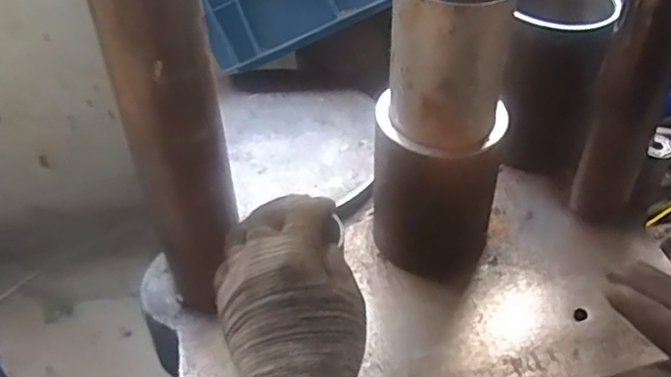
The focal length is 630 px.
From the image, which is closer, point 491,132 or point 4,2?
point 491,132

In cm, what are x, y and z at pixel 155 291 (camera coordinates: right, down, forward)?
(-15.3, 8.8, 59.3)

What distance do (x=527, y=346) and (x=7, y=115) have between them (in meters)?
0.920

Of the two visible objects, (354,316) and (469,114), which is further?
(469,114)

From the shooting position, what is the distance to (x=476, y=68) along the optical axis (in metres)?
0.458

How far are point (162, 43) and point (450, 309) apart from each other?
0.328 metres

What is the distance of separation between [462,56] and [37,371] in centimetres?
88.8

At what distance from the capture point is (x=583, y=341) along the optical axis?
53.4 centimetres

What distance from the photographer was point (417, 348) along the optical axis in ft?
1.773

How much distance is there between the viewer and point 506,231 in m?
0.625

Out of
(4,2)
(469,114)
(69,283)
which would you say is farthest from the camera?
(69,283)

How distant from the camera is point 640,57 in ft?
1.646

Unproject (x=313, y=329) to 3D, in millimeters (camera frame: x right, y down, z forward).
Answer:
(-10, 87, 406)

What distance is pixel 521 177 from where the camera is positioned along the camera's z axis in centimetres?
67.3

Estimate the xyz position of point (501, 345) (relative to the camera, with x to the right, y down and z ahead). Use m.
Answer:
(0.144, 0.133, 0.533)

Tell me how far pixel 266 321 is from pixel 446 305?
209 mm

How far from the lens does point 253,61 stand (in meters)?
0.762

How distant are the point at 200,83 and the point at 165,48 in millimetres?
39

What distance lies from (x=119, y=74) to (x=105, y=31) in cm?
3.0

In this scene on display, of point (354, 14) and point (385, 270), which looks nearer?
point (385, 270)

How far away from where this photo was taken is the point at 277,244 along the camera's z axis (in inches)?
16.90

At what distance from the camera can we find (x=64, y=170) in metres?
1.170

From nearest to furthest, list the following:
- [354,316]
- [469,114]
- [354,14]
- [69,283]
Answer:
[354,316], [469,114], [354,14], [69,283]
